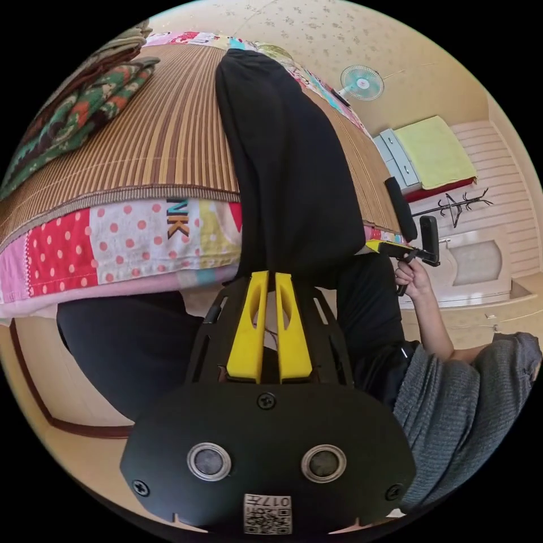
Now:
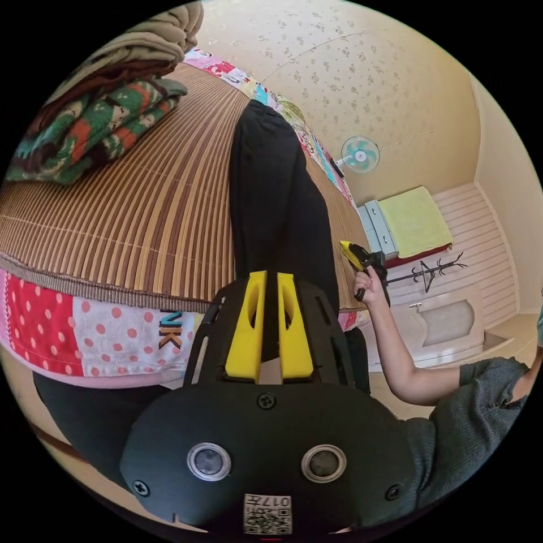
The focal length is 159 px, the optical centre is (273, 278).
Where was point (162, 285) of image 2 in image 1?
[166, 177]
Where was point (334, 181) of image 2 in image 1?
[338, 108]
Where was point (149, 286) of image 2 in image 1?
[155, 180]
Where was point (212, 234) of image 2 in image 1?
[209, 142]
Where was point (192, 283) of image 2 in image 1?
[193, 174]
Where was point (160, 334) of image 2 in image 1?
[168, 222]
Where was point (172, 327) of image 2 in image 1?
[179, 215]
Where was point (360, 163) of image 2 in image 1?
[364, 90]
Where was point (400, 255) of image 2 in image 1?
[424, 187]
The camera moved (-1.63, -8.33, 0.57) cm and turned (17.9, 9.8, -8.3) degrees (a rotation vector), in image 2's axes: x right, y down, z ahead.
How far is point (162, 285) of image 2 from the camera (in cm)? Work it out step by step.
In image 1: (166, 177)
Lens distortion: too large to triangulate
Depth by eye: about 12.3 cm
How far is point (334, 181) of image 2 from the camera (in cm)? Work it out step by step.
In image 1: (338, 108)
Lens distortion: too large to triangulate
Depth by eye: about 95.8 cm
